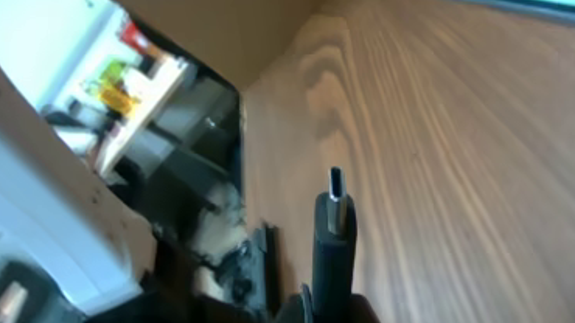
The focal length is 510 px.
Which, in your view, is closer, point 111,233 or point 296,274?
point 111,233

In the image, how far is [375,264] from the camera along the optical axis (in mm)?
415

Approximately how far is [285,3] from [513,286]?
24.81 inches

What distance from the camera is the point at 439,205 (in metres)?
0.39

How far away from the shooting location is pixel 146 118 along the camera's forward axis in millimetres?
2194

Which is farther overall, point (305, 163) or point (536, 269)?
point (305, 163)

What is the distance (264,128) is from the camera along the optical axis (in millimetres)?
752

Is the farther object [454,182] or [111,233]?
[454,182]

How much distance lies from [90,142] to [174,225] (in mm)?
668

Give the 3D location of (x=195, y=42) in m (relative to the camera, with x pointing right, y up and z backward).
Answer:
(-0.151, 0.197, -0.838)

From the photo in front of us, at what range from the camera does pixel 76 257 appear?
0.34m

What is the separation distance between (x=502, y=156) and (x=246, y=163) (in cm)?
44.1

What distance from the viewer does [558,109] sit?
335mm

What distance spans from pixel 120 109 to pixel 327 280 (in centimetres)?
247.6

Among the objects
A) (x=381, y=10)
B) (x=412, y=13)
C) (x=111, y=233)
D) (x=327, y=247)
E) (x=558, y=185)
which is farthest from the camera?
(x=381, y=10)

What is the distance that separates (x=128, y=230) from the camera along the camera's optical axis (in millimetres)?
378

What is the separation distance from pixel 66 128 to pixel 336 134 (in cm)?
221.7

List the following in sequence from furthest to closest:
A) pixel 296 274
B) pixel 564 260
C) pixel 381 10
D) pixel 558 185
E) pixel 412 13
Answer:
pixel 381 10 > pixel 412 13 > pixel 296 274 > pixel 558 185 > pixel 564 260

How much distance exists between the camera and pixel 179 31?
2.696 feet

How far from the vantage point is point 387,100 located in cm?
51.6

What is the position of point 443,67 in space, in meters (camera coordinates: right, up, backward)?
(0.149, 0.089, -0.465)

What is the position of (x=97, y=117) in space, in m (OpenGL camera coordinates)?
(-0.897, 0.214, -2.465)

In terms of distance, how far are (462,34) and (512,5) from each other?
40.9 cm
